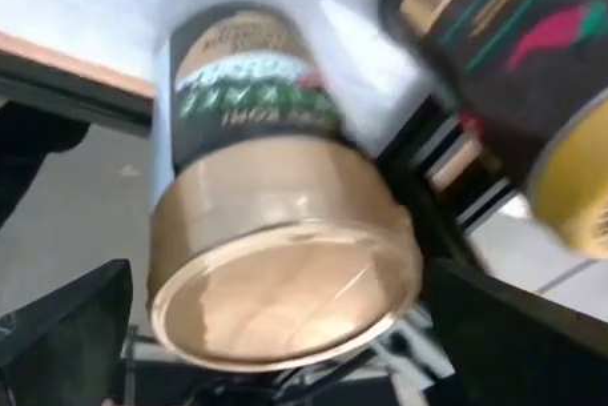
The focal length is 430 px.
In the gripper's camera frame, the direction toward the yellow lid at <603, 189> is up.
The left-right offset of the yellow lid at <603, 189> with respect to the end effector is 5.7 centimeters to the right.
